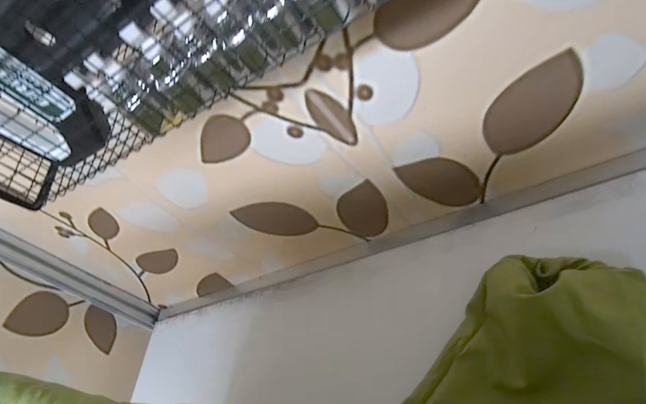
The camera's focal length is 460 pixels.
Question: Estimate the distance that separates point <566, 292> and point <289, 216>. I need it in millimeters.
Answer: My estimate is 351 mm.

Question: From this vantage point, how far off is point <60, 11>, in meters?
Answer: It's roughly 0.236 m from the lens.

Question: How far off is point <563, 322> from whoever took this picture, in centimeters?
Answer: Approximately 34.8 cm.

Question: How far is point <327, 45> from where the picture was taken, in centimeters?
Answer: Close to 42.0 cm.

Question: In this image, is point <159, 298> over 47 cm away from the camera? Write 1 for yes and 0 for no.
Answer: 1

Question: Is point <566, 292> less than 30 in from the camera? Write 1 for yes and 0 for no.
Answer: 1

